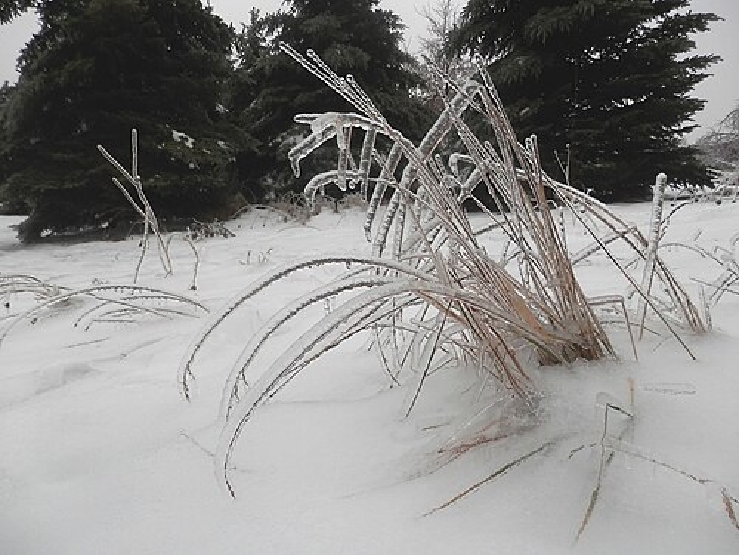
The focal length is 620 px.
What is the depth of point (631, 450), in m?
0.810
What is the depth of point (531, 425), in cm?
89.0
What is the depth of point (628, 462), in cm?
80.7
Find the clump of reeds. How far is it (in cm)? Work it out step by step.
Pixel: (433, 259)
Edges: (194, 339), (606, 210)
Apparent size = √((606 − 194)² + (339 − 210)²) = 432 px
Physical size ≈ 70.0 cm
Distance = focal length × physical size / apparent size = 620 × 70.0 / 432 = 100.5 cm
